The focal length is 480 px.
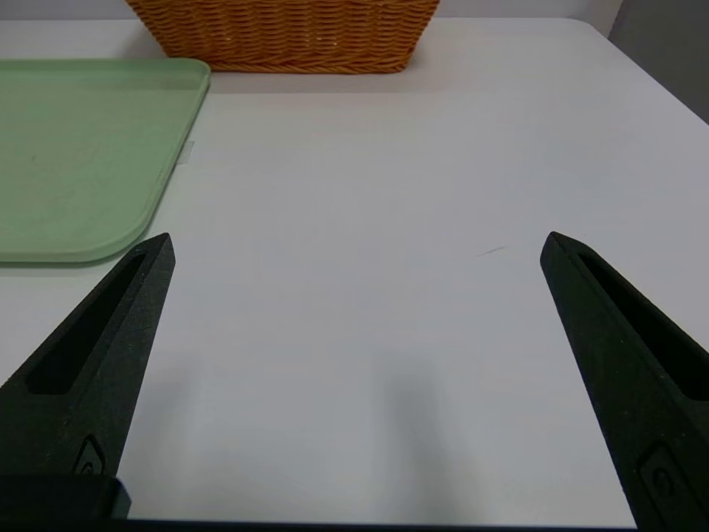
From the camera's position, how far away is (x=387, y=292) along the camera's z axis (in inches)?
9.74

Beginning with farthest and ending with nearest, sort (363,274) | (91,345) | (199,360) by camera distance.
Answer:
1. (363,274)
2. (199,360)
3. (91,345)

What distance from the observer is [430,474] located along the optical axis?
0.180 m

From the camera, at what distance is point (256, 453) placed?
18.2 centimetres

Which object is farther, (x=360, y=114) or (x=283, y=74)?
(x=283, y=74)

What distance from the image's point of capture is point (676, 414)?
0.075 metres

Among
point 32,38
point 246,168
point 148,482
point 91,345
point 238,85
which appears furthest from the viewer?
point 32,38

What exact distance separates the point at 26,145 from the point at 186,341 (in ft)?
0.776

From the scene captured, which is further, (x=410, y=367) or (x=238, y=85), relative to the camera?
(x=238, y=85)

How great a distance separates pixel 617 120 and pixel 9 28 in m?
0.643

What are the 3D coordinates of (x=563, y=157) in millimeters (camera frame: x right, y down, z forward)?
(146, -76, 350)

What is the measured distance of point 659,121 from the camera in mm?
395

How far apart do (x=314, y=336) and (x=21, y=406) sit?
0.162 metres

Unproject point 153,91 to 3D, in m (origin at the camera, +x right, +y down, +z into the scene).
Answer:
(-0.174, -0.150, 0.400)

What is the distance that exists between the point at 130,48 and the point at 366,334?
435 mm

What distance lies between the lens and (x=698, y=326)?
0.241 meters

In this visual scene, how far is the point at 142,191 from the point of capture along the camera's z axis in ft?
0.981

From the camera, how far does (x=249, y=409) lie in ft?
0.641

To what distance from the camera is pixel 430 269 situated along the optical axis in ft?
0.859

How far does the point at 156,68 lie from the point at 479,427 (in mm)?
408

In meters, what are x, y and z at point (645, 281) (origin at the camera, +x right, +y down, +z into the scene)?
(0.151, 0.008, 0.263)

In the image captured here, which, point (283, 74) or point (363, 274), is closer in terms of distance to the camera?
point (363, 274)

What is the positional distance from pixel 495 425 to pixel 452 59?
38.9 centimetres
